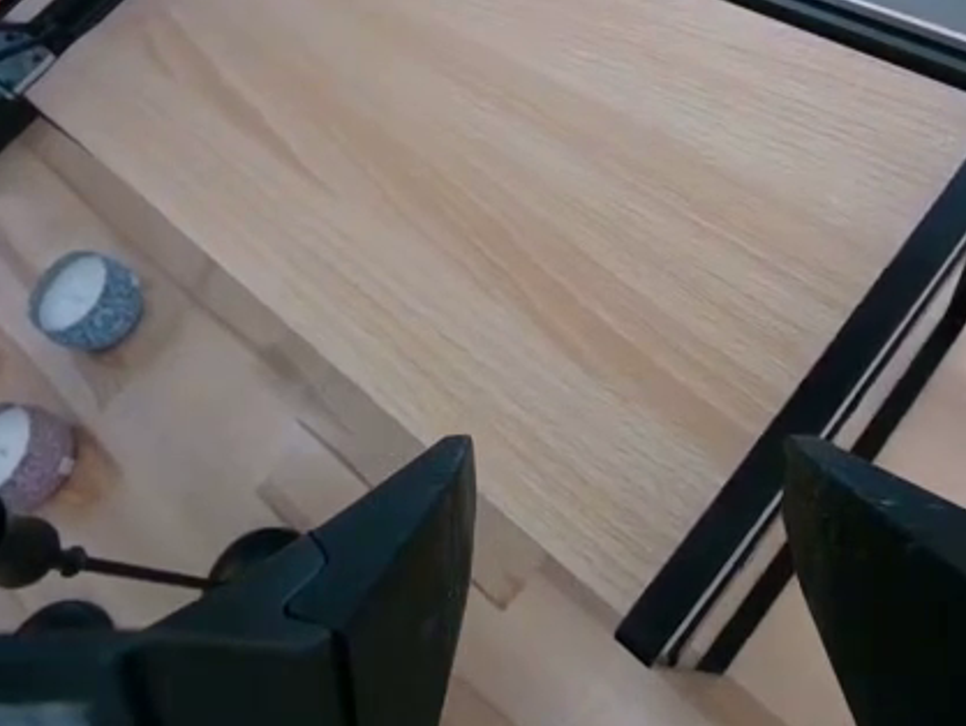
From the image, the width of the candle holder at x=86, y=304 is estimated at 61 mm.
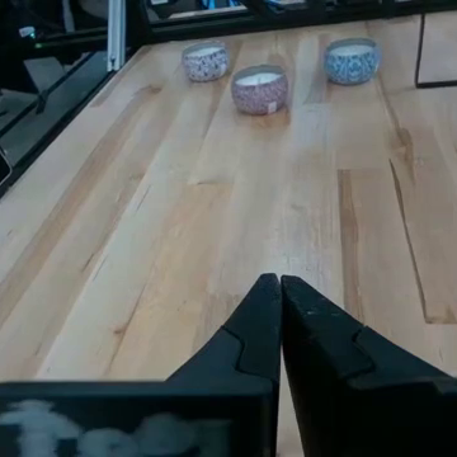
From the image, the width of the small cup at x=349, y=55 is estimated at 62 mm.
